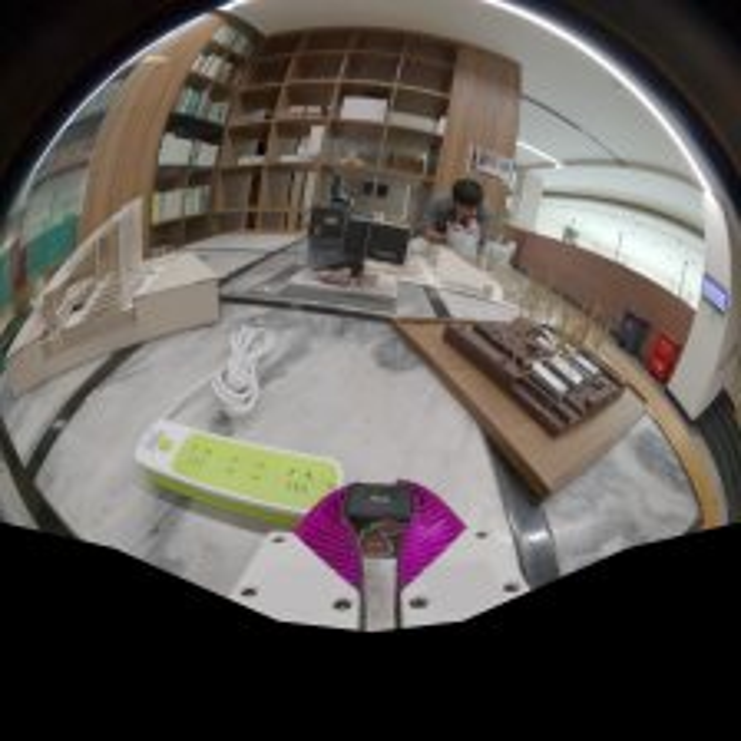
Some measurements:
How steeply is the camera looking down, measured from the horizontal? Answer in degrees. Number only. 32
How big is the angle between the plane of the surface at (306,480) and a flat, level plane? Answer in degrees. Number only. 1
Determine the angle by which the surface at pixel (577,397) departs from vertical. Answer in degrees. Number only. 89
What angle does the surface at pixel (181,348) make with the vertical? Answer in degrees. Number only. 90
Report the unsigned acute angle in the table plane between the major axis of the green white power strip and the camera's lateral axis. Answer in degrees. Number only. 2
